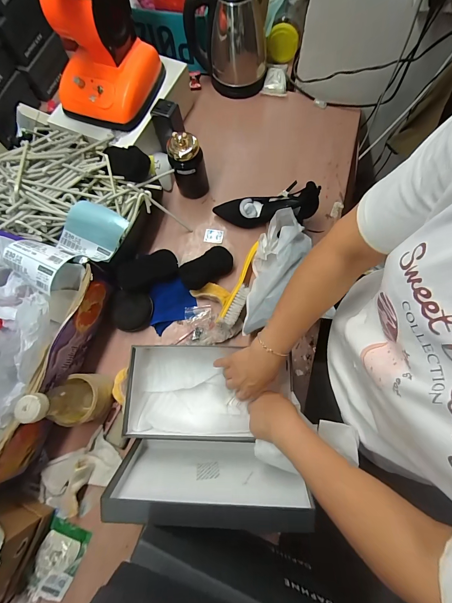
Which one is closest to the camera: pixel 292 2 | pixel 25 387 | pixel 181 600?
pixel 181 600

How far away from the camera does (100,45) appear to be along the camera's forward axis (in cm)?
54.5

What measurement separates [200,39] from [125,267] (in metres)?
0.72

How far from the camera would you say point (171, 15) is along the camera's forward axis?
2.248 feet

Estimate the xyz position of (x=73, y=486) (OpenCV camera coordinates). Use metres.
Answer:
(-0.274, 0.332, 0.554)

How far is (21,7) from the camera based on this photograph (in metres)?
0.67

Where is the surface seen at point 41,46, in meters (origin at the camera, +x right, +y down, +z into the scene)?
(-0.476, -0.669, 0.733)

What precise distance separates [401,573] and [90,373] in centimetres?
56.3

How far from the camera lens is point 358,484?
12.95 inches

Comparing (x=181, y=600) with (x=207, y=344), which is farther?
(x=207, y=344)

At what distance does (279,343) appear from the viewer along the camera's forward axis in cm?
43.5

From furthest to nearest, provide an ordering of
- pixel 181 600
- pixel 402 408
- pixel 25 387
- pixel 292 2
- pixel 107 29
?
pixel 292 2 > pixel 107 29 > pixel 25 387 > pixel 181 600 > pixel 402 408

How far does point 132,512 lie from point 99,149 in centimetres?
68.0

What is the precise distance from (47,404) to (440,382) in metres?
0.50

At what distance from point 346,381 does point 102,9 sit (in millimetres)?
774

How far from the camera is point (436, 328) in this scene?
222 millimetres

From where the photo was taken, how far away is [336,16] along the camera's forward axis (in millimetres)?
700

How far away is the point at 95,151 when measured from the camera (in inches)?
24.67

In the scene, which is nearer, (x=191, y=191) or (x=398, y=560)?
(x=398, y=560)

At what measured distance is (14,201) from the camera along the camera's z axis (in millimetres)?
565

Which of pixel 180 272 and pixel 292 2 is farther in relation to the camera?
pixel 292 2

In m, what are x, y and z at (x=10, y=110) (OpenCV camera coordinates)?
(-0.547, -0.495, 0.735)

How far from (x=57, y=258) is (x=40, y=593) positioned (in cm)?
57.5
